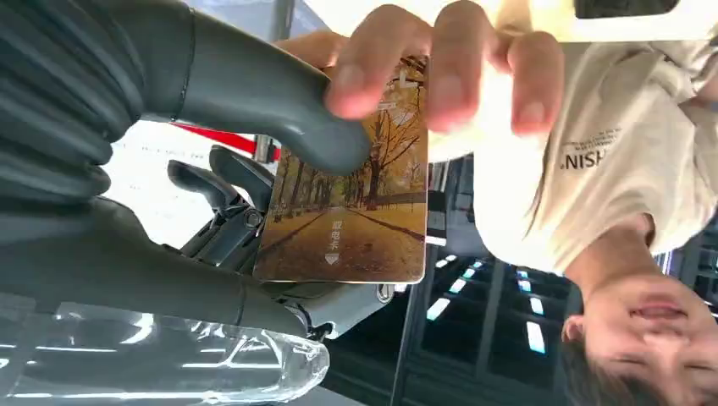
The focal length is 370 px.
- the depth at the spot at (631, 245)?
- approx. 0.535 meters
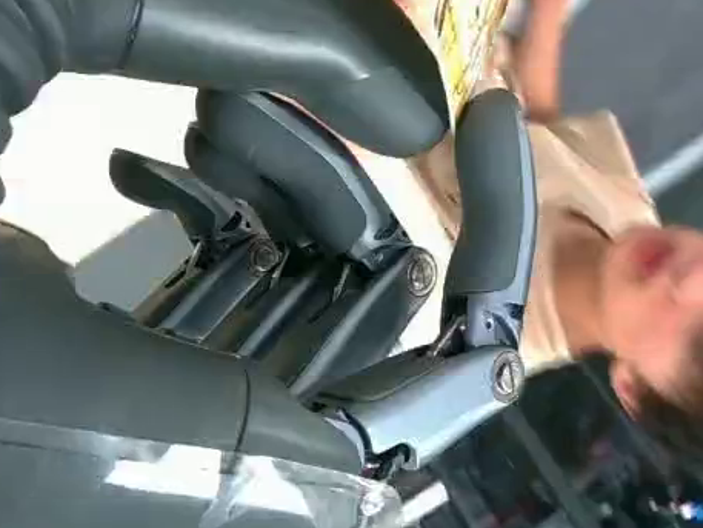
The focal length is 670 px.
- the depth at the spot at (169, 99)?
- approx. 0.552 meters
